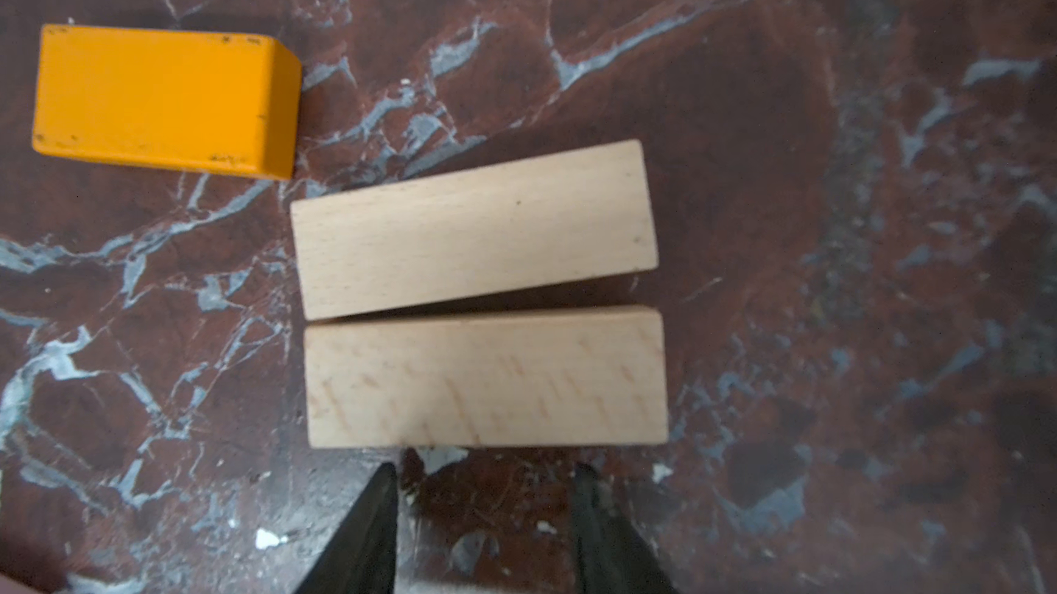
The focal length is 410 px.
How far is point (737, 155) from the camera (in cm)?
9.5
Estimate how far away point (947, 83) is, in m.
0.091
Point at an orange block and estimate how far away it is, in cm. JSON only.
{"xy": [163, 97], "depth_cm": 9.4}
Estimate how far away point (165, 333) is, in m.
0.108
